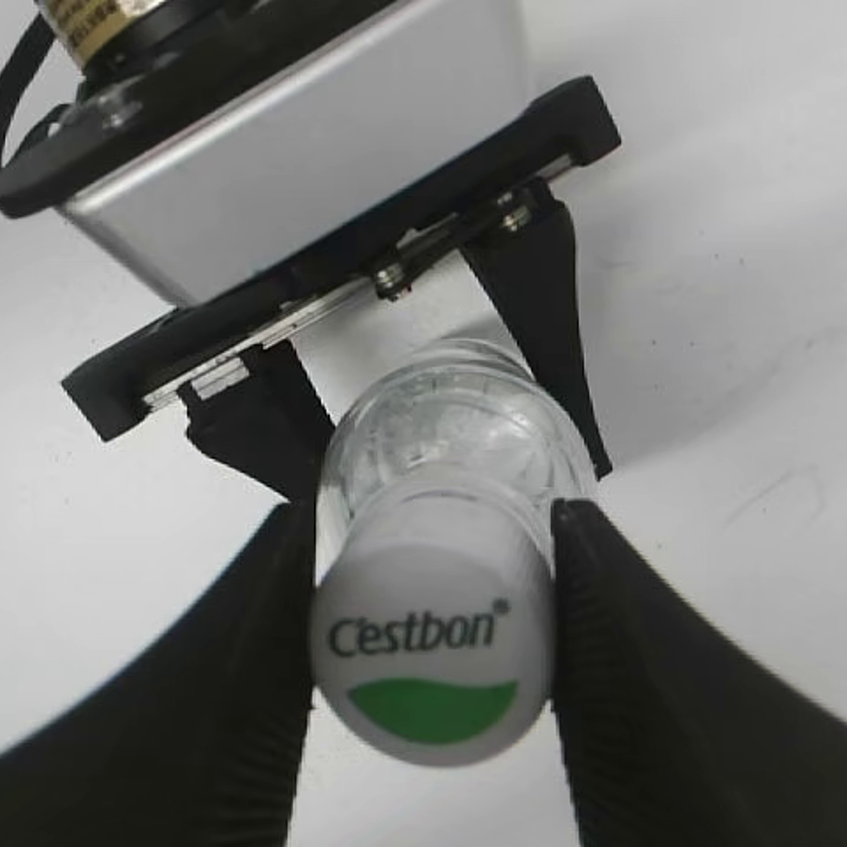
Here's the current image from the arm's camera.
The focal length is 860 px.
> What are the coordinates, in meters, of the bottle in a camera-centered frame with axes x right, y up, z forward?
(-0.005, -0.016, 0.107)
